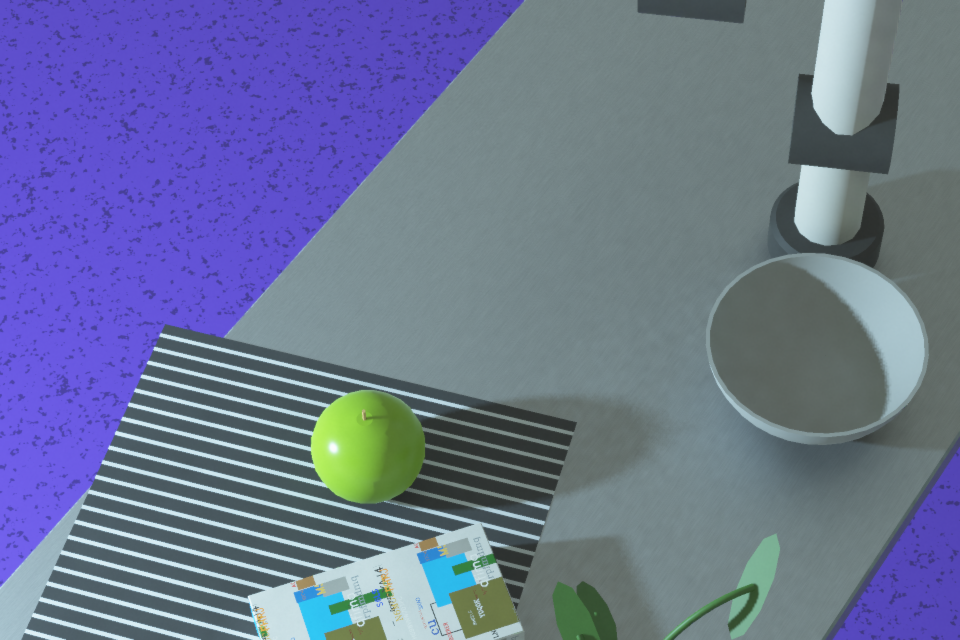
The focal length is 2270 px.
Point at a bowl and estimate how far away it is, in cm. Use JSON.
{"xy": [816, 348], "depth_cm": 167.8}
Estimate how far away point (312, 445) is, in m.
1.590
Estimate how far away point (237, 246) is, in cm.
269.9
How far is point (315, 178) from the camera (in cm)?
275.4
